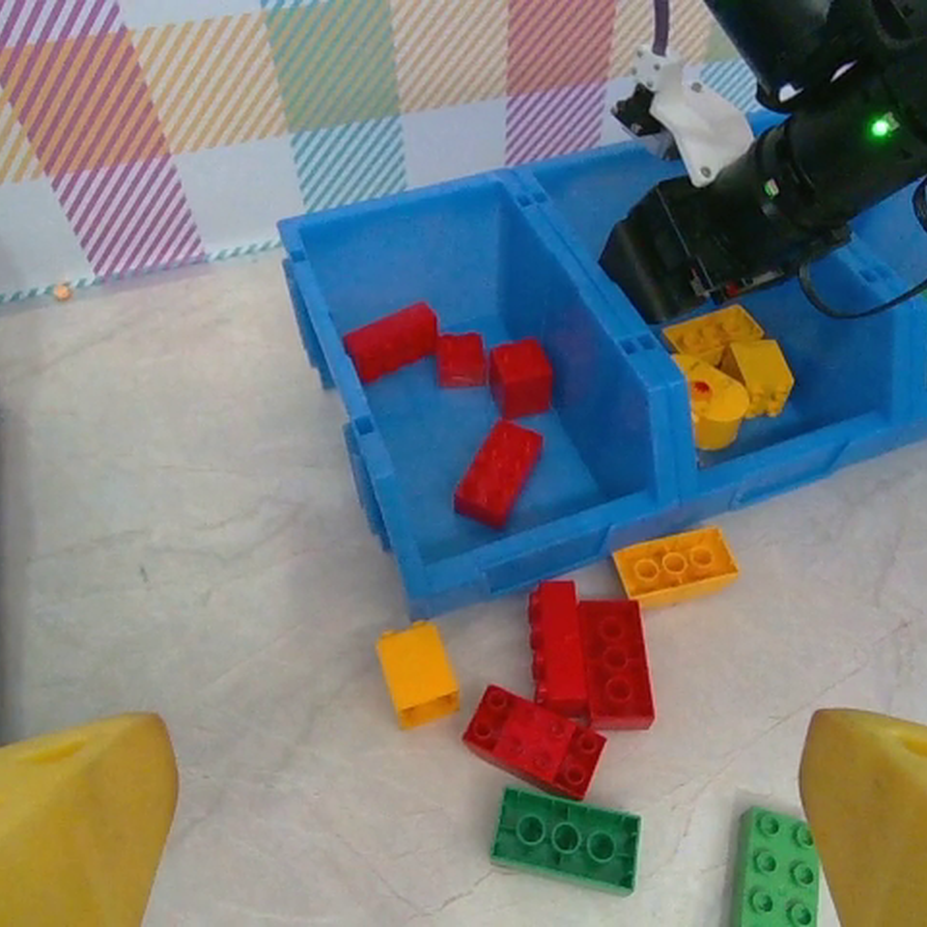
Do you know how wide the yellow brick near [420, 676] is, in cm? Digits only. 3.2
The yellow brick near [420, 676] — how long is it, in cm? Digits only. 4.8
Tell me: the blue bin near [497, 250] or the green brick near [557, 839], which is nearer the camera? green brick
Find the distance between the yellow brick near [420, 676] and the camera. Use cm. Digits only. 37.1
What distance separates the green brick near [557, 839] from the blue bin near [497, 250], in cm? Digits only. 35.9
